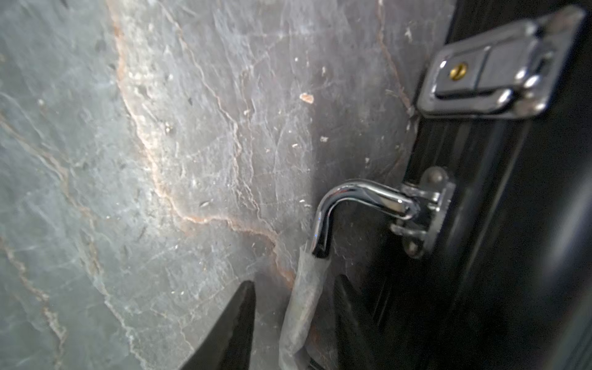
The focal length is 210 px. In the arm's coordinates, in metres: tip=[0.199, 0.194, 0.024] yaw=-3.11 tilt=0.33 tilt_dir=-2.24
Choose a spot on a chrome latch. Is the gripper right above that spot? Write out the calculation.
Chrome latch: at (492, 76)
Spot straight below the gripper: (286, 273)
Gap right in the image ≈ 0.062 m
Gap up in the image ≈ 0.087 m
Image right, in the arm's axes = (cos(yaw), sin(yaw)) = (cos(-3.11), sin(-3.11)) = (-1.000, -0.032)
Image up, in the arm's axes = (-sin(yaw), cos(yaw)) = (0.032, -1.000)
Move = gap right × image right + gap up × image up = 0.062 × (-1.000, -0.032) + 0.087 × (0.032, -1.000) = (-0.059, -0.089) m
Target = tip + move = (0.199, 0.194) + (-0.059, -0.089) = (0.140, 0.105) m
Length of the move = √((-0.059)² + (-0.089)²) = 0.107 m
Lined up (within 0.02 m)? 0.107 ≥ 0.02, so no
